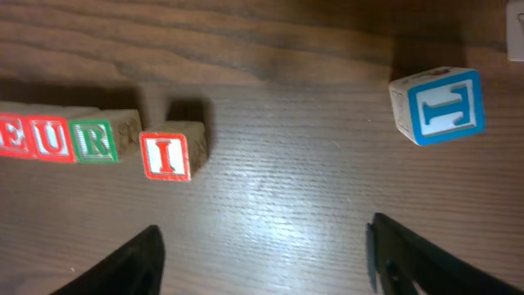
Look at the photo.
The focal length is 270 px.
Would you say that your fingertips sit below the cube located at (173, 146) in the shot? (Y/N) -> Y.
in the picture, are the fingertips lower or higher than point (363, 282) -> Higher.
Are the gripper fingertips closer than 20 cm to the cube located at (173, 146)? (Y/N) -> Y.
